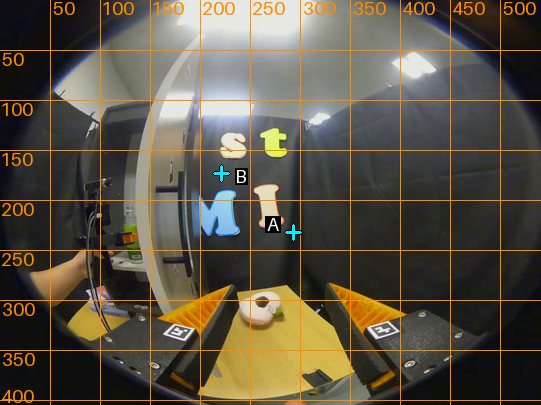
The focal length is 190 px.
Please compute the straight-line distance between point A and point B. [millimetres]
Between point A and point B, the distance is 177 millimeters.
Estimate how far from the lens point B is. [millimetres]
The estimated depth of point B from the camera is 318 millimeters.
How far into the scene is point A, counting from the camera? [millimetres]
Point A appears at a camera distance of 335 millimeters.
